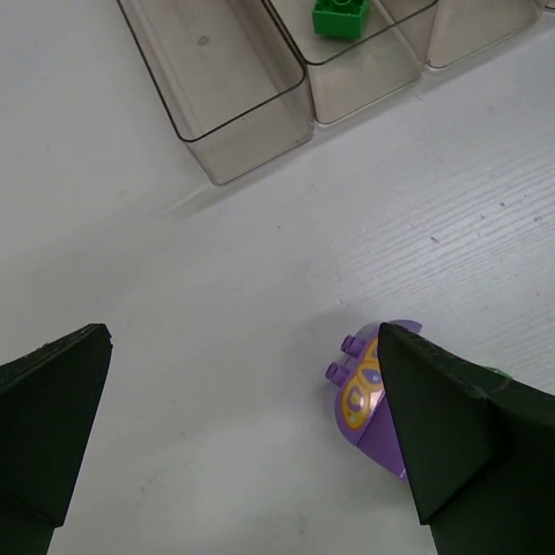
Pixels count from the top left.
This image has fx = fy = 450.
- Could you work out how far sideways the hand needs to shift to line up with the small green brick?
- Right: 2.3 inches
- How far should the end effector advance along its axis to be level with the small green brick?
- 8.9 inches
